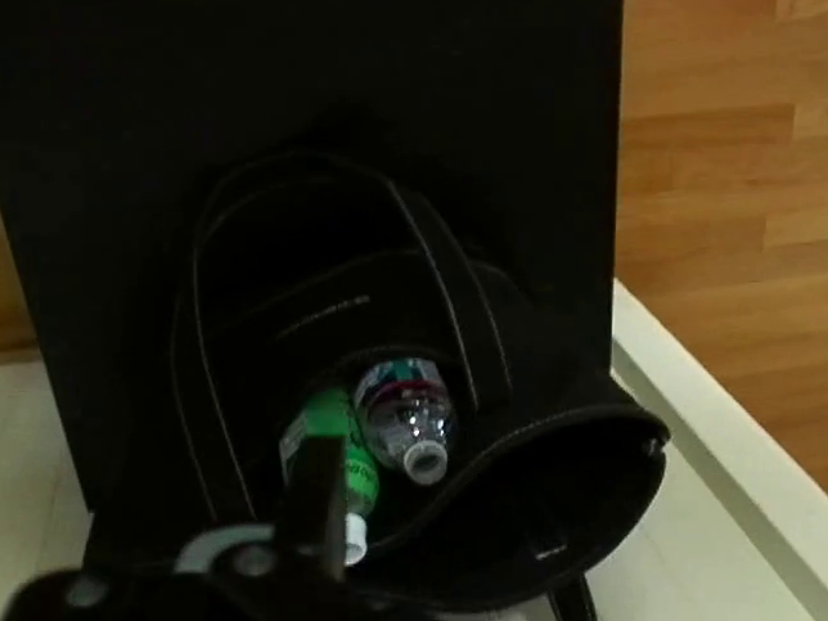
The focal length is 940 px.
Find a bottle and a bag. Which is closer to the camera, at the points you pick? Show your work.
Bottle: pixel (401, 396), depth ≈ 64.6 cm
Bag: pixel (333, 280), depth ≈ 81.6 cm
Depths: 64.6 < 81.6
Closer: bottle
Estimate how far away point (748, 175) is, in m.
1.406
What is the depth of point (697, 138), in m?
1.365
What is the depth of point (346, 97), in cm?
80.0
